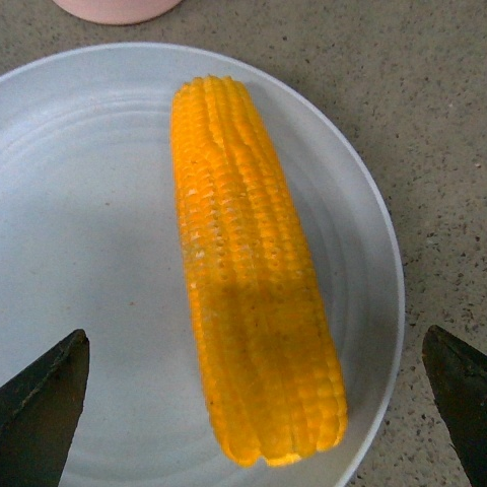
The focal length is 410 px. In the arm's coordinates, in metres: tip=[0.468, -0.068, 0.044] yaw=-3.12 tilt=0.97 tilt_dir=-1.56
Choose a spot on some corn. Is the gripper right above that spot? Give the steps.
Corn: pixel (274, 391)
Going straight down, the gripper lands at: (242, 361)
Offset right in the picture ≈ 0.010 m
Offset up in the picture ≈ -0.009 m
Picture right, in the arm's axes = (cos(yaw), sin(yaw)) = (cos(-3.12), sin(-3.12)) = (-1.000, -0.022)
Picture up, in the arm's axes = (-sin(yaw), cos(yaw)) = (0.022, -1.000)
Move = offset right · picture right + offset up · picture up = 0.010 · (-1.000, -0.022) + (-0.009) · (0.022, -1.000) = (-0.010, 0.009) m
Goal = tip + move = (0.468, -0.068) + (-0.010, 0.009) = (0.458, -0.059) m
Distance to move = √((-0.010)² + 0.009²) = 0.013 m
Lined up (within 0.02 m)? 0.013 < 0.02, so yes
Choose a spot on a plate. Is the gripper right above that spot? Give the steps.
Plate: pixel (37, 233)
Going straight down, the gripper lands at: (242, 361)
Offset right in the picture ≈ -0.092 m
Offset up in the picture ≈ 0.062 m
Picture right, in the arm's axes = (cos(yaw), sin(yaw)) = (cos(-3.12), sin(-3.12)) = (-1.000, -0.022)
Picture up, in the arm's axes = (-sin(yaw), cos(yaw)) = (0.022, -1.000)
Move = offset right · picture right + offset up · picture up = -0.092 · (-1.000, -0.022) + 0.062 · (0.022, -1.000) = (0.093, -0.060) m
Goal = tip + move = (0.468, -0.068) + (0.093, -0.060) = (0.561, -0.128) m
Distance to move = √(0.093² + (-0.060)²) = 0.111 m
Lined up (within 0.02 m)? 0.111 ≥ 0.02, so no
